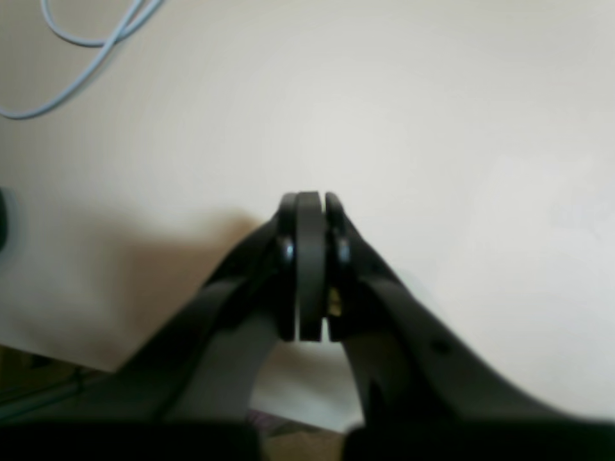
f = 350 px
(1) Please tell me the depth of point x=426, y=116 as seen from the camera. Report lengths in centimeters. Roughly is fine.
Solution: Close to 17 centimeters.
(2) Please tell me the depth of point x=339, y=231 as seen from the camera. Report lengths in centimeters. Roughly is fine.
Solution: Close to 10 centimeters.
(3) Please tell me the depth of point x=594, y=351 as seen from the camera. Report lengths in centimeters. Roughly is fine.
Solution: Close to 13 centimeters.
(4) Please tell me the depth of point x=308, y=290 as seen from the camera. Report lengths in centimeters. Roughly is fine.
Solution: Close to 9 centimeters.
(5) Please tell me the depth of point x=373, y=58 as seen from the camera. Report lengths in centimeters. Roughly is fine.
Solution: Close to 18 centimeters.
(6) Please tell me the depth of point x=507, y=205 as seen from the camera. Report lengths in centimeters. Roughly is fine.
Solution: Close to 15 centimeters.
